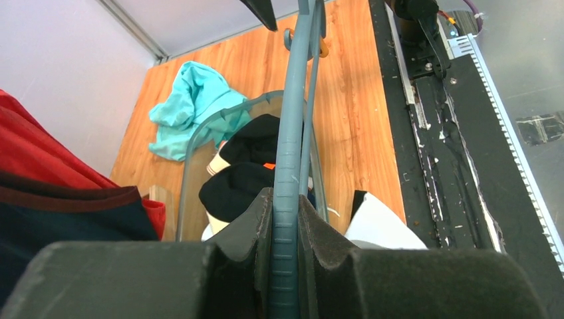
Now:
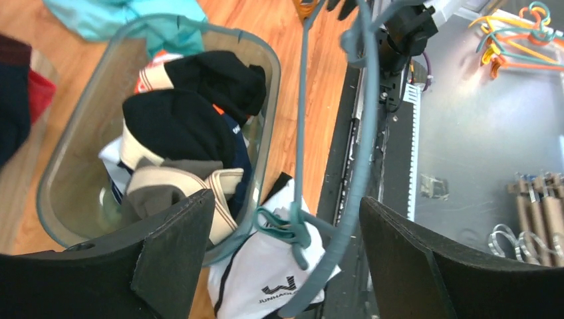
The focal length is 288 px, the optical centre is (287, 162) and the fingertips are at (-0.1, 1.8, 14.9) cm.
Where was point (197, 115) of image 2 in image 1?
[253, 179]
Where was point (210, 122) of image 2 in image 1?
[266, 180]
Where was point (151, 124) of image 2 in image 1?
[221, 202]
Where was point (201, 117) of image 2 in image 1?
[257, 179]
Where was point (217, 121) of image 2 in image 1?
[271, 176]
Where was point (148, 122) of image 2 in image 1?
[218, 202]
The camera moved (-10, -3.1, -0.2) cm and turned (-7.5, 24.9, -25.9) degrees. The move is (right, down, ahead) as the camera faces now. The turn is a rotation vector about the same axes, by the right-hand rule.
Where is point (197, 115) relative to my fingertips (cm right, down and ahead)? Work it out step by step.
Same point in image 1: (253, 179)
Lens distortion: small
With the camera's turn undone = (253, 179) rotated by (7.5, -24.9, 25.9) degrees = (118, 91)
Disparity in x = 118 - 197 = -79 px
Pixels from centre = 118 - 287 = -169 px
Depth = (focal length * move right - pixels from centre * move ahead) / disparity = (288 * (-10) - (-169) * (-0.2)) / (-79) = (-2880 - 33.8) / (-79) = -2913.8 / (-79) = 36.9 cm
Right of the camera = (x - centre x) * depth / focal length = (197 - 287) * 36.9 / 288 = -11.5 cm
Down from the camera = (y - centre y) * depth / focal length = (115 - 162) * 36.9 / 288 = -6.0 cm
Offset = (right, down, depth) - fingertips = (-11.5, -6.0, 36.9) - (-0.1, 1.8, 14.9) = (-11.4, -7.8, 22.0) cm
Between the fingers? no
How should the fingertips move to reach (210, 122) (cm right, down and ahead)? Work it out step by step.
Same point in image 1: (266, 180)
Lens distortion: small
With the camera's turn undone = (266, 180) rotated by (7.5, -24.9, 25.9) degrees = (133, 99)
Disparity in x = 133 - 210 = -77 px
Pixels from centre = 133 - 287 = -154 px
Depth = (focal length * move right - pixels from centre * move ahead) / disparity = (288 * (-10) - (-154) * (-0.2)) / (-77) = (-2880 - 30.8) / (-77) = -2910.8 / (-77) = 37.8 cm
Right of the camera = (x - centre x) * depth / focal length = (210 - 287) * 37.8 / 288 = -10.1 cm
Down from the camera = (y - centre y) * depth / focal length = (122 - 162) * 37.8 / 288 = -5.2 cm
Offset = (right, down, depth) - fingertips = (-10.1, -5.2, 37.8) - (-0.1, 1.8, 14.9) = (-10.0, -7.0, 22.9) cm
Between the fingers? no
